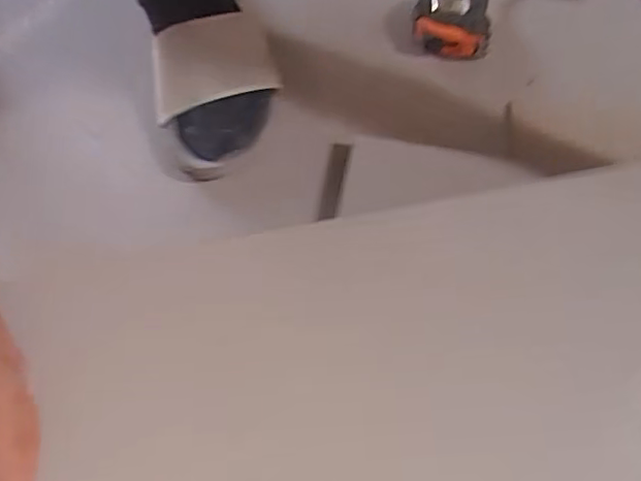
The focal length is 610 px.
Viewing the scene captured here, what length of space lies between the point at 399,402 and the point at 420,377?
2.4 centimetres

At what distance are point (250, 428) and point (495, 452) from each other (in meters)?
0.193

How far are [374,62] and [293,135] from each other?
0.122 m

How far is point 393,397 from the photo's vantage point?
1.525 feet

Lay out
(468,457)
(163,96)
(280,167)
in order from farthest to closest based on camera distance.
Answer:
(280,167)
(163,96)
(468,457)

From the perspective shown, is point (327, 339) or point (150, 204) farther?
point (150, 204)

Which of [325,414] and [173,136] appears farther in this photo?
[173,136]

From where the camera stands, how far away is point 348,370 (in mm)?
487

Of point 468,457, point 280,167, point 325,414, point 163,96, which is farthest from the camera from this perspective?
point 280,167

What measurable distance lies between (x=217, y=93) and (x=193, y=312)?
0.193 metres

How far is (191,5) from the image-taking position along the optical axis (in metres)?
0.551

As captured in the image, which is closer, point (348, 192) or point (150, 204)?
point (348, 192)

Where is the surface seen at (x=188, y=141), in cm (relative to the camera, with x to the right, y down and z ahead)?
(-11.4, -8.6, 52.6)

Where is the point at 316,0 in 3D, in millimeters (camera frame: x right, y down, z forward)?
(-5, -278, 693)

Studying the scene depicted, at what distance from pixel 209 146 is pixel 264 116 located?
2.25 inches

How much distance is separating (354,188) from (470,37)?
176mm

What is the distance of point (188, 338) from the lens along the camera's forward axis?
53.6 centimetres

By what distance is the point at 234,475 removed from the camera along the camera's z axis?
1.599 ft

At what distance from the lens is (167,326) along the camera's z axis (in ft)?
1.774

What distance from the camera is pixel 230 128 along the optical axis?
525 mm

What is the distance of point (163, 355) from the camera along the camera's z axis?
0.531m

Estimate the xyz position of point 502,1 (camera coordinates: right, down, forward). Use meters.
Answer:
(0.182, -0.240, 0.598)

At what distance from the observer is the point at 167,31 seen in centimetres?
53.3
